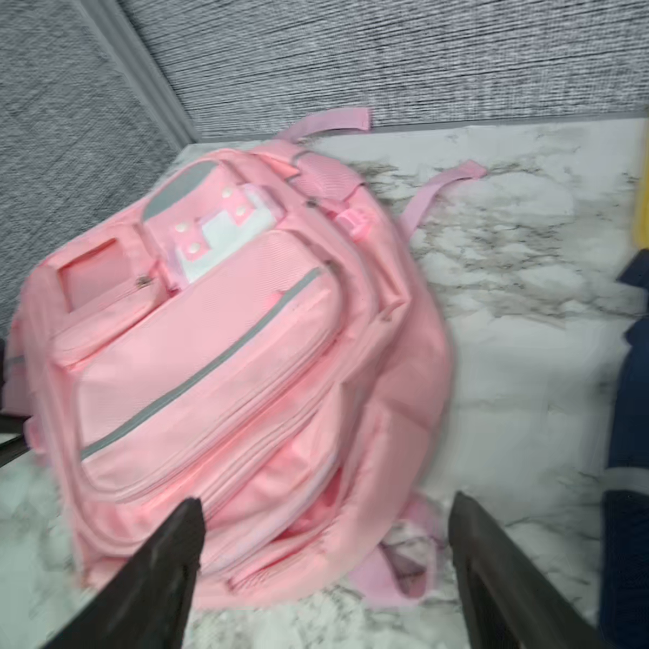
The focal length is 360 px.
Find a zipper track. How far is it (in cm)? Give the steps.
Pixel: (121, 431)
Opposite edges: (86, 458), (313, 281)
Apparent size = sqrt((313 - 86)^2 + (458 - 281)^2) = 288 px
Physical size: about 18.6 cm
Distance from the camera = focal length * physical size / apparent size = 360 * 18.6 / 288 = 23.3 cm
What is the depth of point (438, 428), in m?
0.24
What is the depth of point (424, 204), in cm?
35.3
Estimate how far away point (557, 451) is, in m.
0.22
